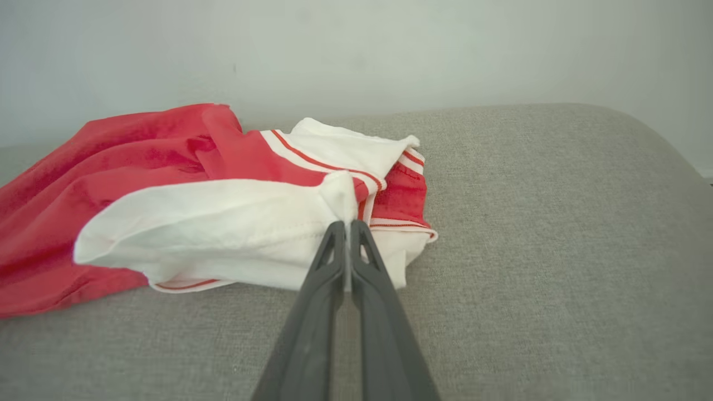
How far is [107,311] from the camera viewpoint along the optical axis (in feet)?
0.515

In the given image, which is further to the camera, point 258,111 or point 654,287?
point 258,111

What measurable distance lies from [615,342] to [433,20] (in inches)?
14.45

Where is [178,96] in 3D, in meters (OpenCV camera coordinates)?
(-0.277, -0.195, 0.418)

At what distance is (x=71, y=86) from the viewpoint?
404 mm

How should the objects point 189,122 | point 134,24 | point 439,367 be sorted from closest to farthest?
point 439,367, point 189,122, point 134,24

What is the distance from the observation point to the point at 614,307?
5.65 inches

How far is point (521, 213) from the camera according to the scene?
18.3 cm

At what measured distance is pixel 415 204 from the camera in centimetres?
18.3

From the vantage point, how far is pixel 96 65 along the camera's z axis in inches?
14.99

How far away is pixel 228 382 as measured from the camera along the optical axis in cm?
13.2

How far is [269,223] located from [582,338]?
0.164 m

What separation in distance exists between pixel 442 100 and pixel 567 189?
0.268 meters

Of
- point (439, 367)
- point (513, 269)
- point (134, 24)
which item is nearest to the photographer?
point (439, 367)

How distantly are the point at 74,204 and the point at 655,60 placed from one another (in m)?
0.654

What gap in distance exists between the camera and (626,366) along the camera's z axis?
127 mm

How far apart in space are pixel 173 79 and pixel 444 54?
39.0 centimetres

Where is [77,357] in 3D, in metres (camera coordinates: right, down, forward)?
(-0.155, 0.075, 0.143)

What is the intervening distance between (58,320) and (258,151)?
159 millimetres

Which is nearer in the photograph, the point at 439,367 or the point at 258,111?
the point at 439,367

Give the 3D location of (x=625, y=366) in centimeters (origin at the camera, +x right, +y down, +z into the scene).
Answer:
(13.2, 7.2, 12.7)

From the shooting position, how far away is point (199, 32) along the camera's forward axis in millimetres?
347

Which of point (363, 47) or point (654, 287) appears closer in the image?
point (654, 287)
